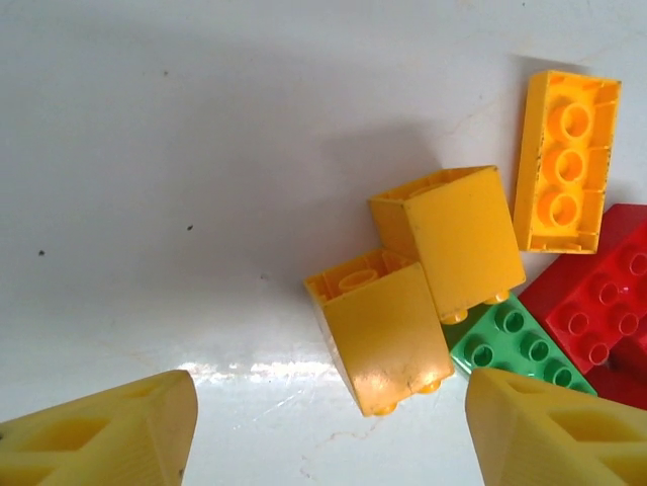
Operator: relative position of the yellow brick located at (571, 108) wrt fingertips in gripper coords
Options: right 9 cm, down 5 cm and forward 8 cm | right 9 cm, up 5 cm and forward 8 cm | left 9 cm, down 5 cm and forward 8 cm | left 9 cm, up 5 cm and forward 8 cm
Robot: right 9 cm, up 5 cm and forward 8 cm
Operator: Compute the lateral displacement of the green brick located at (499, 336) from the center of the fingertips.
Options: right 6 cm | left 6 cm
Robot: right 6 cm
Operator: Report the depth value at the green brick located at (499, 336).
Options: 14 cm | 7 cm
Robot: 14 cm
